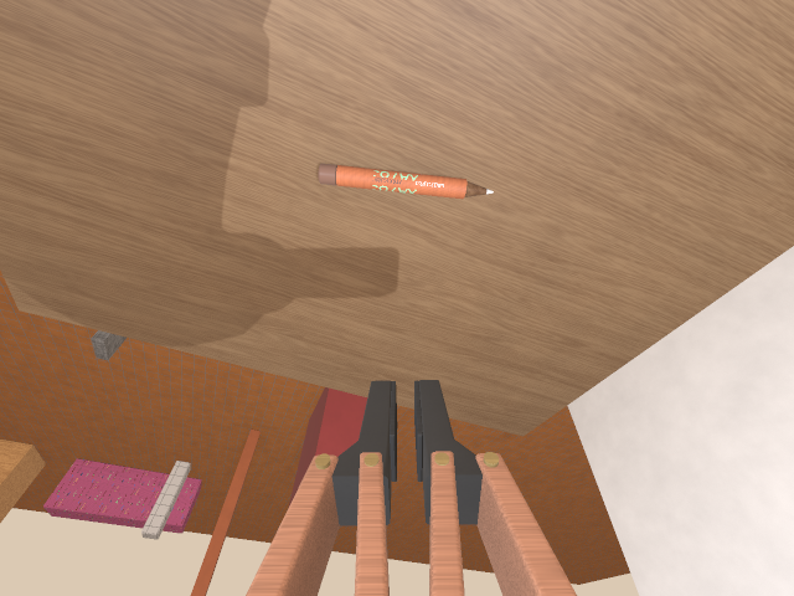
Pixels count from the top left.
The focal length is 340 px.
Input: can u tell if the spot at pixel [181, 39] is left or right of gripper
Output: left
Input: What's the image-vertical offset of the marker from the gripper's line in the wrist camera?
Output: up: 74 mm
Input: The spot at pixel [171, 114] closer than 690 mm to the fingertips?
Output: yes
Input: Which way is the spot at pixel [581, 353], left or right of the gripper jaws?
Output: right
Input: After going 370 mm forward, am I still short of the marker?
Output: no
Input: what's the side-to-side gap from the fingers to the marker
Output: left: 4 mm
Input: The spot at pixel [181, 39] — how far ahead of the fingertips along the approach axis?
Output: approx. 167 mm
